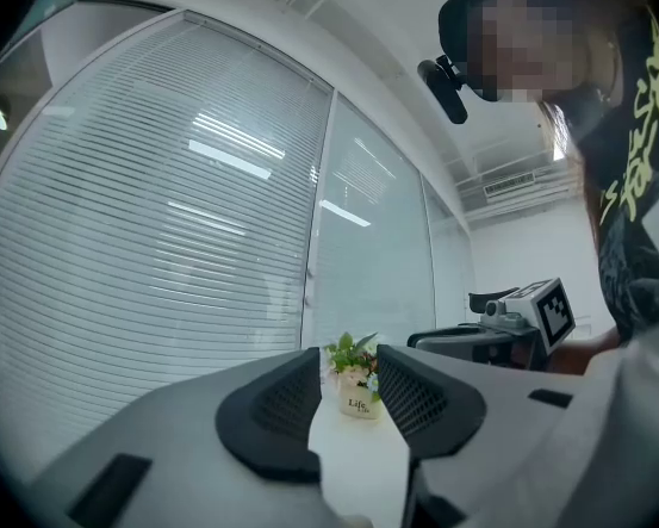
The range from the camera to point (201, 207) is 43.6 cm.
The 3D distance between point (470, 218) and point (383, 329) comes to 313.8 cm.
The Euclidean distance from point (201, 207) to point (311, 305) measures 44.0 cm.
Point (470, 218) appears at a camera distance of 263.2 cm.
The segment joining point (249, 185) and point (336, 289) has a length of 47.2 cm.
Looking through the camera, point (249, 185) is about 53.1 cm away.
